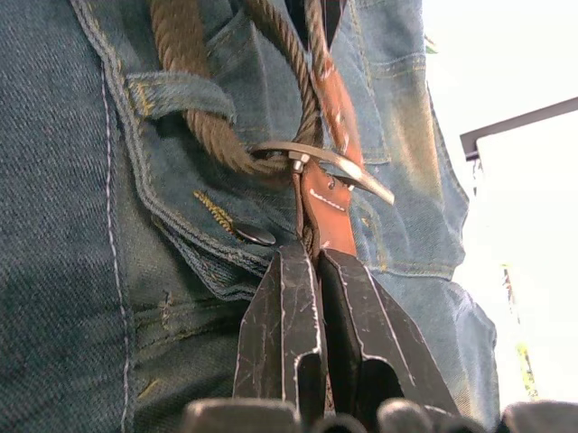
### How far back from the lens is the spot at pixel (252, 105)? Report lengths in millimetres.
Approximately 152 millimeters.

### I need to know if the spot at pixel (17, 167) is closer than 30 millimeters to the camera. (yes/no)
No.

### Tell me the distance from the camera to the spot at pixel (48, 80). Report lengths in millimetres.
Roughly 91 millimeters from the viewpoint.

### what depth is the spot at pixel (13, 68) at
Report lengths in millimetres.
It's 87 millimeters away.

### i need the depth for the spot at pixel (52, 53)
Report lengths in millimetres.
The depth is 93 millimeters.

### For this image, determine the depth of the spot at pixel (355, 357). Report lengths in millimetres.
Maybe 62 millimeters.

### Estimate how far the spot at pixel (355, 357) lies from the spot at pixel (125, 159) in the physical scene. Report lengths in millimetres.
About 80 millimeters, straight-line.

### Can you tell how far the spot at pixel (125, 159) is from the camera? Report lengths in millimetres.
Its depth is about 100 millimeters.

